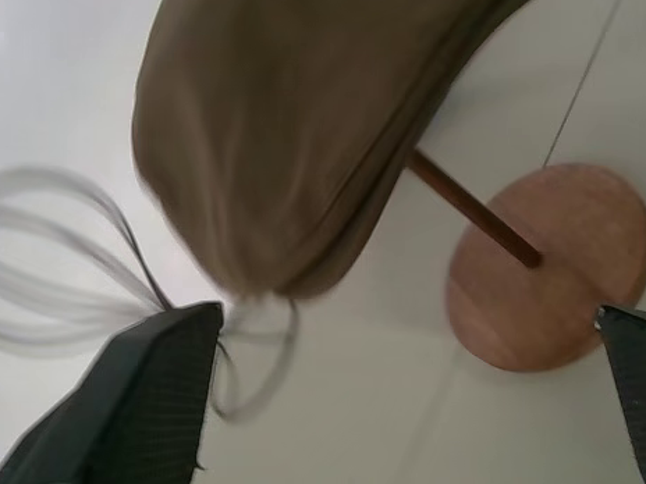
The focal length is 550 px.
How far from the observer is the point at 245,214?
0.219 metres

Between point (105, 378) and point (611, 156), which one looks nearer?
point (105, 378)

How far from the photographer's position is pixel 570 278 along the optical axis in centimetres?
31.8

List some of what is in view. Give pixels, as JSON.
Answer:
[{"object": "cap", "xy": [320, 98]}]

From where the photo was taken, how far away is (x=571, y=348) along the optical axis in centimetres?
29.7

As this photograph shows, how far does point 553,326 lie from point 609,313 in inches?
9.12

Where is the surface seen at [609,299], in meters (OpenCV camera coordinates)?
(0.157, 0.032, 0.291)

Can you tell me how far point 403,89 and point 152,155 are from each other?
12.2cm

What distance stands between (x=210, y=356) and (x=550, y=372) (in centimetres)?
26.6

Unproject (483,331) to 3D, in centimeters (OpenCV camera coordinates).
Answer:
(10.5, 5.9, 35.3)

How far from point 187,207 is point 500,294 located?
8.38 inches

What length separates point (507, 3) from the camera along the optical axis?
17.0 centimetres

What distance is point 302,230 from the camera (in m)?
0.209

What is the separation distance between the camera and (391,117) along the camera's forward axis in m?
0.184

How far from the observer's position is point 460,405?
0.350 meters

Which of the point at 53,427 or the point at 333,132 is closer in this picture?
the point at 53,427

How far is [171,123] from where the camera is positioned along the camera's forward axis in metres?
0.230

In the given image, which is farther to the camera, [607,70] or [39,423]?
[607,70]
